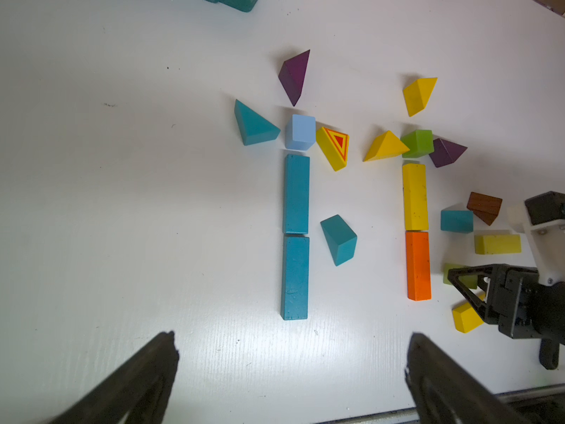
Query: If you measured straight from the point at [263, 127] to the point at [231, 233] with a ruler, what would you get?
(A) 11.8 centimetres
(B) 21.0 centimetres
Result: A
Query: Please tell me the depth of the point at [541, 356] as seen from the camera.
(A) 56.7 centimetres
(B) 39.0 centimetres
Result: B
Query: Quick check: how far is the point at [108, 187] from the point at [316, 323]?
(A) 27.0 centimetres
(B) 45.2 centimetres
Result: A
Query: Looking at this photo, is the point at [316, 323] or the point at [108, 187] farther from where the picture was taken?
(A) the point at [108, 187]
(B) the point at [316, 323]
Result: B
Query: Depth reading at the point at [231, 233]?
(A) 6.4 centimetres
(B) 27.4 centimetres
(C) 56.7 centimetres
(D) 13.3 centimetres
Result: B
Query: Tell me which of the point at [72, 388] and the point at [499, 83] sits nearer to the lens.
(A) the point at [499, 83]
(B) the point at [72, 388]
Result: B
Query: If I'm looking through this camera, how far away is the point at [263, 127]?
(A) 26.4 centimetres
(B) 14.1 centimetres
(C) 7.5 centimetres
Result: A
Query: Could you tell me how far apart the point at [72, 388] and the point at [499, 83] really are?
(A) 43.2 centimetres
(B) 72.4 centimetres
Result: B
